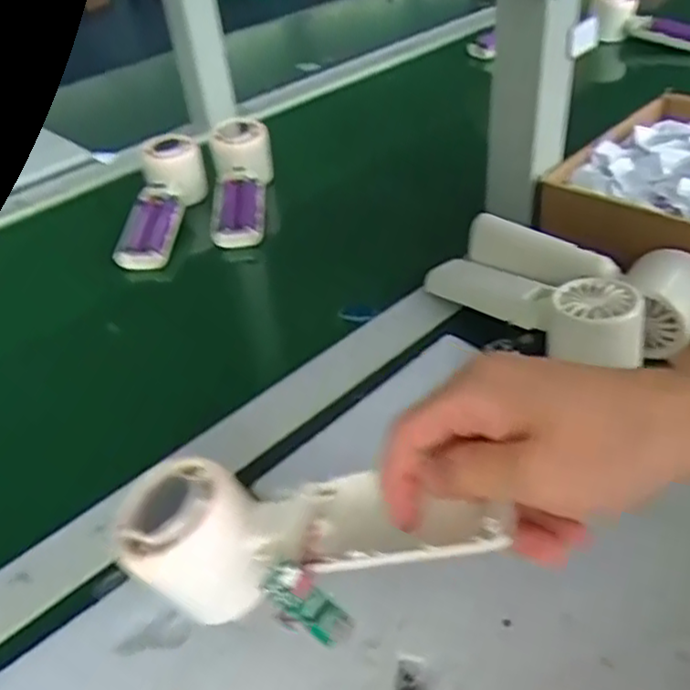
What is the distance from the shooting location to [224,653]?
1.052ft

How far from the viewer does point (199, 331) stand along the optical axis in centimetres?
62.9

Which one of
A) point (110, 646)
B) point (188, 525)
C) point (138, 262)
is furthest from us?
point (138, 262)

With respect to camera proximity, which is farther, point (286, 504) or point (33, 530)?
point (33, 530)

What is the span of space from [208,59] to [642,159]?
0.483 meters

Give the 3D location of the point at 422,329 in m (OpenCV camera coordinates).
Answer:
(0.058, -0.011, 0.525)

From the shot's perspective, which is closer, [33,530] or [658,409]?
[658,409]

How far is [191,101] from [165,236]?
279mm

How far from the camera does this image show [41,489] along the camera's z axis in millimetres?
645

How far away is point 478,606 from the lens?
12.99 inches

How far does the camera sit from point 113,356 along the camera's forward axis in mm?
635

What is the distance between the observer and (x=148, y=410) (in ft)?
2.113

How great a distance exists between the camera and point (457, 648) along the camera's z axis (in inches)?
12.46

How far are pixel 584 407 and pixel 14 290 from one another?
0.552 metres

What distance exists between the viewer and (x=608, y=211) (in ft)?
1.607

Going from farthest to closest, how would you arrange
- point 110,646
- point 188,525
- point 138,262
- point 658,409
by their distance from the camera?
point 138,262
point 110,646
point 188,525
point 658,409

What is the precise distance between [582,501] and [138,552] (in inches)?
6.98

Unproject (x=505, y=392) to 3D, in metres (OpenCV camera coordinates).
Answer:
(0.058, 0.017, 0.251)

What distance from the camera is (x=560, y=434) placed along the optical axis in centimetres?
24.2

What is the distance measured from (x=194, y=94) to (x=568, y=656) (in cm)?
70.8

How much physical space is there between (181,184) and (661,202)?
42.3cm

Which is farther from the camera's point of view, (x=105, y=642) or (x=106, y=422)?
(x=106, y=422)

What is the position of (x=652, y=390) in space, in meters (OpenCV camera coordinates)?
(0.111, 0.016, 0.251)
